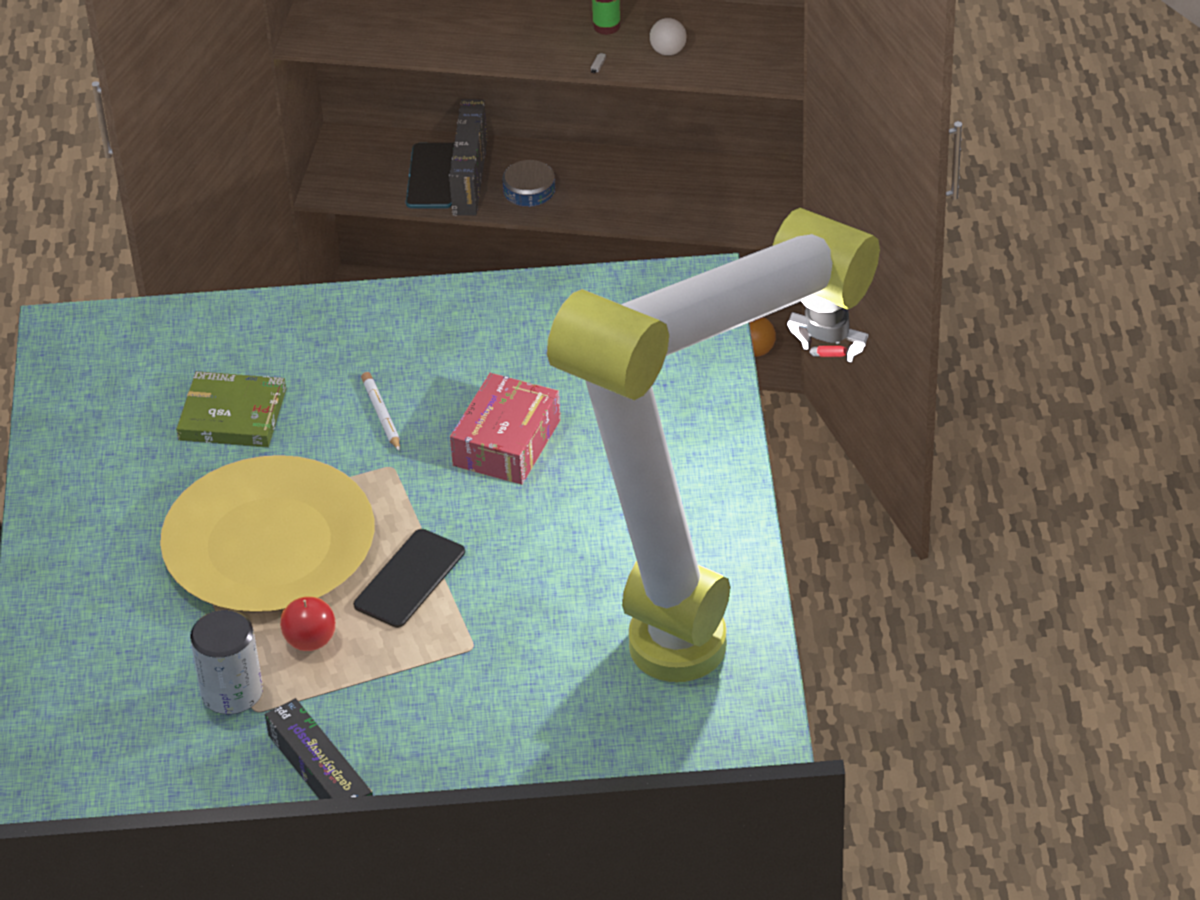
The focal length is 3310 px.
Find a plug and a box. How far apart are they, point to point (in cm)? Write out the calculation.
Plug: pixel (829, 351), depth ≈ 402.6 cm
Box: pixel (313, 753), depth ≈ 381.2 cm
Offset across the image ≈ 76.9 cm
Depth offset = 402.6 - 381.2 = 21.4 cm
Distance = √(offset across the image² + depth offset²) = √(76.9² + 21.4²) = 79.8 cm
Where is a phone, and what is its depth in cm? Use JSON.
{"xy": [409, 578], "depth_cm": 404.1}
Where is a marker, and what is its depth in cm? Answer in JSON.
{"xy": [380, 409], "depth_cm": 424.8}
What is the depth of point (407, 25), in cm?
523.5
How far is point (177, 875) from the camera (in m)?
3.589
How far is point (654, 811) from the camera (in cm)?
356.7
